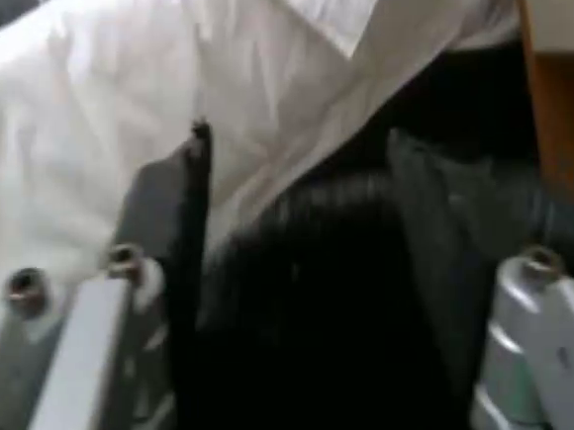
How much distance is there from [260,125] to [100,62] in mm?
172

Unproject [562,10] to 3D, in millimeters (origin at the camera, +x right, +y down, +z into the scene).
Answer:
(331, -186, 587)

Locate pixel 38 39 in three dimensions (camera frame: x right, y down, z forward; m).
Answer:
(-0.243, -0.129, 0.448)

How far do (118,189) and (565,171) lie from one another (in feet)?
2.07

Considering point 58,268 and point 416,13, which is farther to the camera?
point 416,13

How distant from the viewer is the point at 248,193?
0.54m

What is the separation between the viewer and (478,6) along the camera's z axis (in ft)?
2.12

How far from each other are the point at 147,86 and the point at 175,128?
0.04 metres

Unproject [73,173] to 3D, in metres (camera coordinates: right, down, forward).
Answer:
(-0.201, -0.030, 0.441)

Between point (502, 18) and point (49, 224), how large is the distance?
609mm

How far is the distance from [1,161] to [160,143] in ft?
0.47

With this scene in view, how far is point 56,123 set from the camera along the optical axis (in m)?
0.44

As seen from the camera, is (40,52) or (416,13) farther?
(416,13)

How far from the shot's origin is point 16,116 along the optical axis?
0.43 meters

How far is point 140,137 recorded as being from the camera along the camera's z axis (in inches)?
18.35

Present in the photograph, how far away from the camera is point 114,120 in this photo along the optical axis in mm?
458

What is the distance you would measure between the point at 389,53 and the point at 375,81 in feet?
0.10

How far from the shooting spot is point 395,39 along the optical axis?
22.47 inches

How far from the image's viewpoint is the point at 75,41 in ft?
1.49

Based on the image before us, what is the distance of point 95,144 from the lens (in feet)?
1.48
